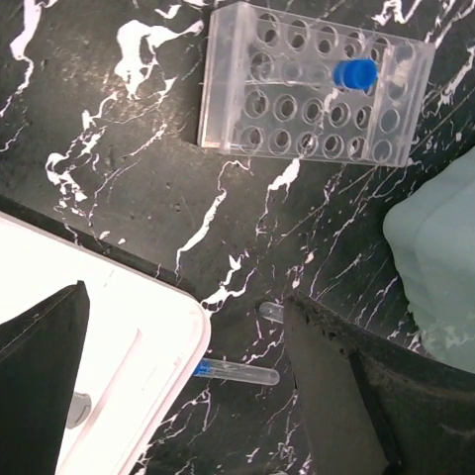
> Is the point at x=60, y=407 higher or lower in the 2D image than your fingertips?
Lower
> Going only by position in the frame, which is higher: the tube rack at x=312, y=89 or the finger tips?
The tube rack at x=312, y=89
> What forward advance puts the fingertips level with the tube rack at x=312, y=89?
137 mm
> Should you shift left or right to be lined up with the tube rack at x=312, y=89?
Right
